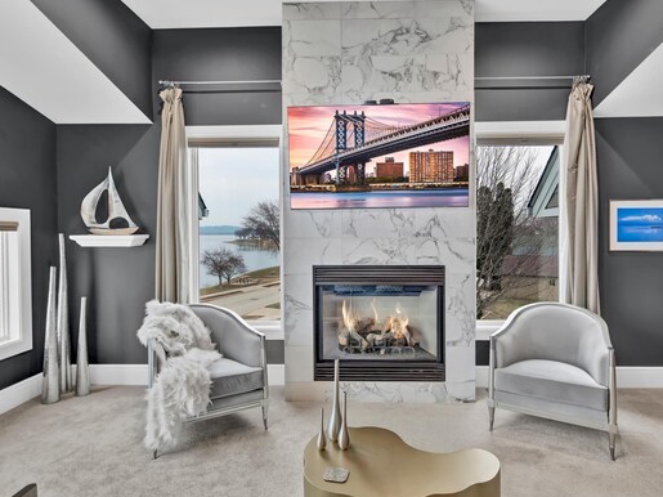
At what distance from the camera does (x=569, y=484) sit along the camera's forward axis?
230cm

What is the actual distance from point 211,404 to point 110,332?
1.67 meters

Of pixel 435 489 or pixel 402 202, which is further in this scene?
pixel 402 202

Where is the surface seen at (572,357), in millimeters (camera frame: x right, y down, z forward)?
(1728, 778, 3131)

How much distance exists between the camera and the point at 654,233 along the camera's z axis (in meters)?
3.64

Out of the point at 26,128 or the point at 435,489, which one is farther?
the point at 26,128

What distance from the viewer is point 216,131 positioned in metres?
3.91

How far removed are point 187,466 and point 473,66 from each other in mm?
3389

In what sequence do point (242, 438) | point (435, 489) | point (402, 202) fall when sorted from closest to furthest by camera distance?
point (435, 489), point (242, 438), point (402, 202)

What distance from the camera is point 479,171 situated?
12.8ft

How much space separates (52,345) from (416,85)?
3.53m

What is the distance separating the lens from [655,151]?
363 centimetres

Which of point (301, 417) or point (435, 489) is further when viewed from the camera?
point (301, 417)

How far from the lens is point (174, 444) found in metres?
2.80

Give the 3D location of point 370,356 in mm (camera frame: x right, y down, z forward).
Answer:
(315, 863, 3591)

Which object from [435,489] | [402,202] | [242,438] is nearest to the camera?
[435,489]

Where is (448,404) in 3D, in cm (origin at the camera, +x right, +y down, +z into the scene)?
(91, 121, 344)

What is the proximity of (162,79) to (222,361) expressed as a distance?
2.48m

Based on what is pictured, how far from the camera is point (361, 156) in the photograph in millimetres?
3440

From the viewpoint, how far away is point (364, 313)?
3673 millimetres

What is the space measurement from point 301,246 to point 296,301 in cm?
45

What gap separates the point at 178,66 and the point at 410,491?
3.72m

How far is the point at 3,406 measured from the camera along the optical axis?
340 centimetres
